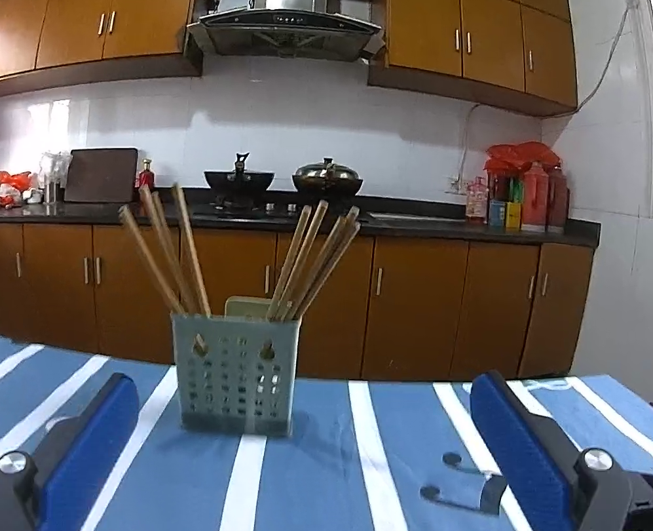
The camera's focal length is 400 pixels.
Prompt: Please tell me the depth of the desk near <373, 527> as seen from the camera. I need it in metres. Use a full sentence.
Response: From the lens, the desk near <373, 527> is about 0.290 metres away.

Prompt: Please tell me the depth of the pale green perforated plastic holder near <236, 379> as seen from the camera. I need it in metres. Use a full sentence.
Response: From the lens, the pale green perforated plastic holder near <236, 379> is about 0.399 metres away.

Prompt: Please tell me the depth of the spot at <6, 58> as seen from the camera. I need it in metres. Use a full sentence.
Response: From the lens, the spot at <6, 58> is about 1.353 metres away.

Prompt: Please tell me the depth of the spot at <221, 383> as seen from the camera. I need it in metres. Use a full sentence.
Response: From the lens, the spot at <221, 383> is about 0.399 metres away.

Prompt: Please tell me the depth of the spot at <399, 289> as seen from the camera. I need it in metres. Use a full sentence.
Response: From the lens, the spot at <399, 289> is about 1.597 metres away.

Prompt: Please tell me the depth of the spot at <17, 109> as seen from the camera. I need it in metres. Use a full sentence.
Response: From the lens, the spot at <17, 109> is about 1.740 metres away.

